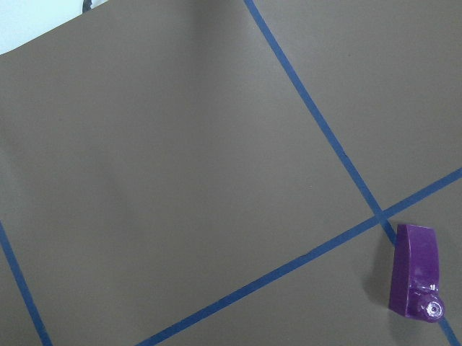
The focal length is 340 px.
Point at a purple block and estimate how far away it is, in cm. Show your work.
Pixel: (414, 298)
Endpoints: (415, 318), (425, 227)
Apparent size = sqrt((425 - 415)**2 + (318 - 227)**2) = 92 px
Physical size ~ 9.4 cm
Depth = focal length * physical size / apparent size = 340 * 9.4 / 92 = 34.7 cm
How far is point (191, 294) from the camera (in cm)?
38.0
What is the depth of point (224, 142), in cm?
40.6
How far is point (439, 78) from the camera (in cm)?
40.9
